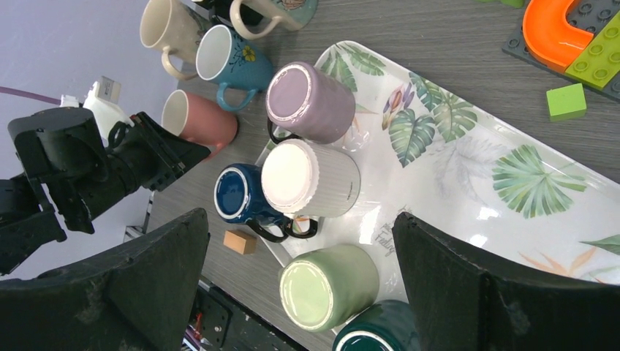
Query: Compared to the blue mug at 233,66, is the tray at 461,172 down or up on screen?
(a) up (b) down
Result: b
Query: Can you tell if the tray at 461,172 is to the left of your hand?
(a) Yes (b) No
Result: b
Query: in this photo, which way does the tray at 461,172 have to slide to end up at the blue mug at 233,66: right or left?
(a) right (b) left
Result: b
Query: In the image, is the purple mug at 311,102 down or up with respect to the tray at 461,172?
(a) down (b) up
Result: b
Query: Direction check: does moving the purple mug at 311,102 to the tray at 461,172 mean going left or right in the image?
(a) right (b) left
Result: a
